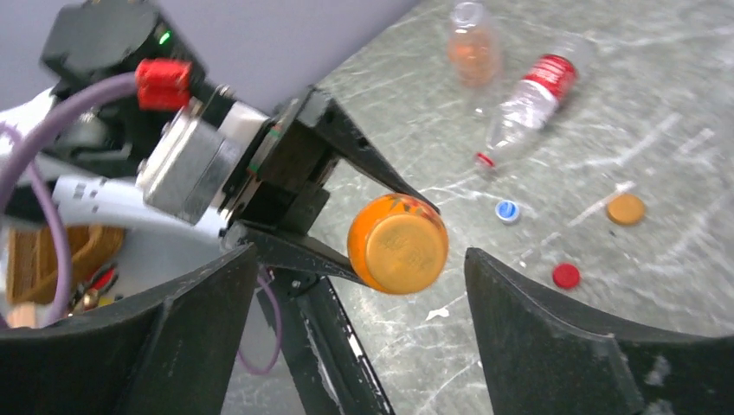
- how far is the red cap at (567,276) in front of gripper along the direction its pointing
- Around 15.5 centimeters
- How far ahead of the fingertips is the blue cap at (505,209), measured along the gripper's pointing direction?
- Around 25.2 centimeters
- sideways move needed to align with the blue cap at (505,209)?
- 18.9 centimeters to the right
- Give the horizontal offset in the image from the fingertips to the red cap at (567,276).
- 24.9 centimeters to the right
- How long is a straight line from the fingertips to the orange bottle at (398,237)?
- Around 5.5 centimeters
